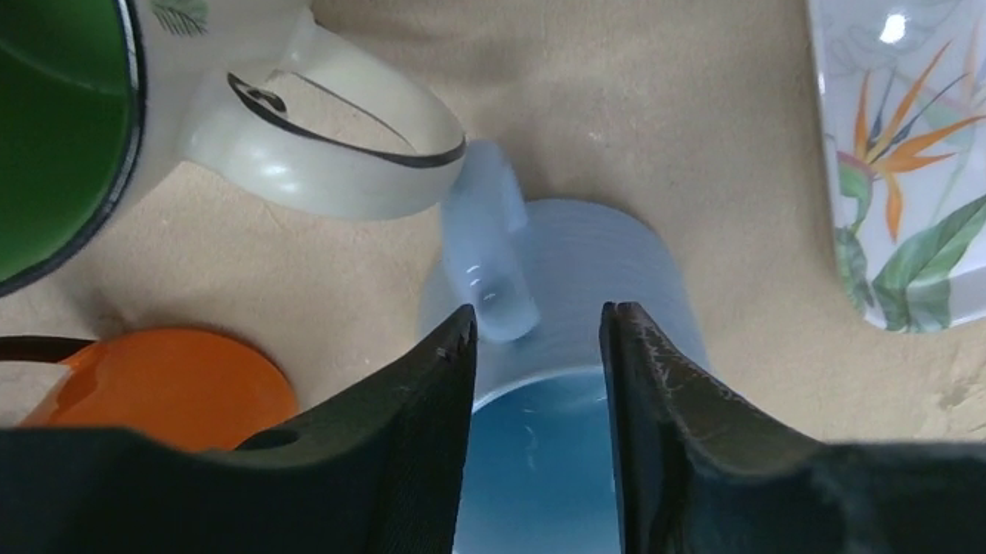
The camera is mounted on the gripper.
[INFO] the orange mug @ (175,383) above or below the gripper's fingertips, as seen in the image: Below.
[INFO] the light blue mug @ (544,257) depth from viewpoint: 192 millimeters.
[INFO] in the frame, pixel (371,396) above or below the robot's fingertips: Below.
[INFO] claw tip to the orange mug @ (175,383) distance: 143 millimeters.
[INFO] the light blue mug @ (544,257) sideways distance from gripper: Left by 5 millimeters.
